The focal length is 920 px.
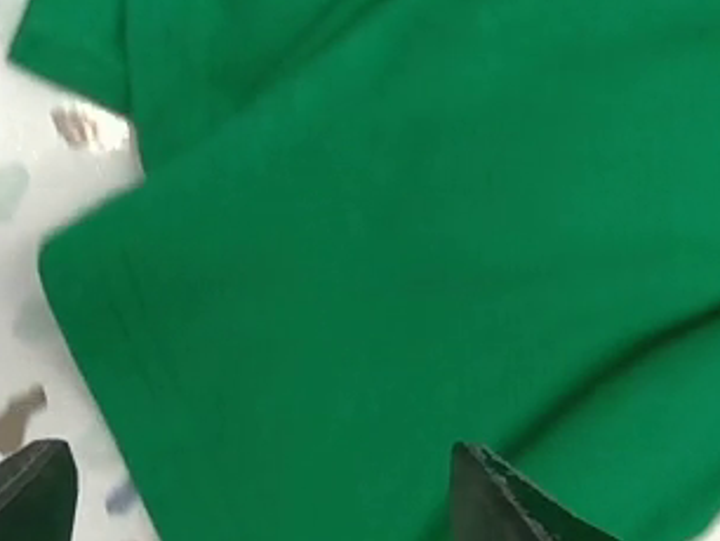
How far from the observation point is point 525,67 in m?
0.235

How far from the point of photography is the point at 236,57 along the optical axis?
8.93 inches

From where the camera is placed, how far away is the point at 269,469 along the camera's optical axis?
237mm

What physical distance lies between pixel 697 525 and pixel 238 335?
6.12 inches

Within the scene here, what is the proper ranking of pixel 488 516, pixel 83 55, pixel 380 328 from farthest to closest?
pixel 380 328
pixel 83 55
pixel 488 516

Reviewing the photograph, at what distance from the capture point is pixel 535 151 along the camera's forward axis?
0.792 ft

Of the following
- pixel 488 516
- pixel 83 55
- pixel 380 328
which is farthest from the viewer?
pixel 380 328

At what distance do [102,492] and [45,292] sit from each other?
54mm

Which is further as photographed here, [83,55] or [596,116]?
[596,116]

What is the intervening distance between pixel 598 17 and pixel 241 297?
4.50 inches

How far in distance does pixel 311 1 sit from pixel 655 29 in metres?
0.089

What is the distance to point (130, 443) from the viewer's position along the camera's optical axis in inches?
8.92

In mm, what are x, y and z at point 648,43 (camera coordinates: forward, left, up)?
(243, -74, 58)

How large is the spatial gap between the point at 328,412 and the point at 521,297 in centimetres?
6.1

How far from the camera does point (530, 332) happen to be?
0.254m

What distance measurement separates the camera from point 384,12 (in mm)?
225

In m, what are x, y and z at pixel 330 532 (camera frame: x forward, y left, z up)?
(0.244, 0.008, -0.071)

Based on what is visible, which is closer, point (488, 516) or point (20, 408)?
point (488, 516)

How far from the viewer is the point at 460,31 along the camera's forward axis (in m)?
0.229

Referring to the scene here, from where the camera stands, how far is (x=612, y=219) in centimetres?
25.1

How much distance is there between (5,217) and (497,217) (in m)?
0.124

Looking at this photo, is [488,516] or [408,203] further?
[408,203]

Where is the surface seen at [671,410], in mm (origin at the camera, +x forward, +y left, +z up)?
(274, -92, -42)
